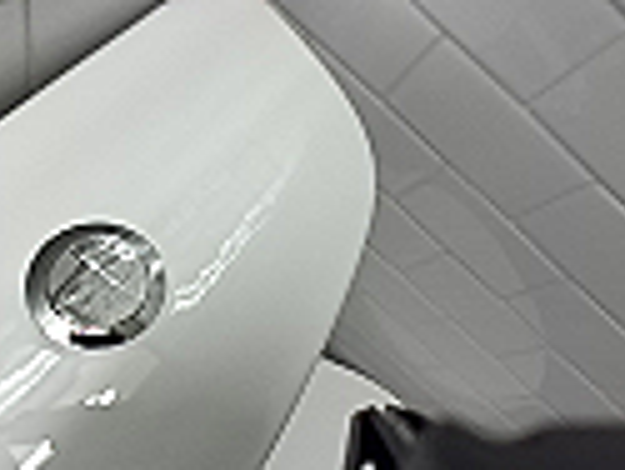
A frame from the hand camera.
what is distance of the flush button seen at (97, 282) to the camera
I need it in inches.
About 8.1 inches from the camera.
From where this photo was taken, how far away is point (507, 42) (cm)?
The depth is 31.0 centimetres.
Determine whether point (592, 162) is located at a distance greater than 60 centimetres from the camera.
No
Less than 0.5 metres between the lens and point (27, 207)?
Yes
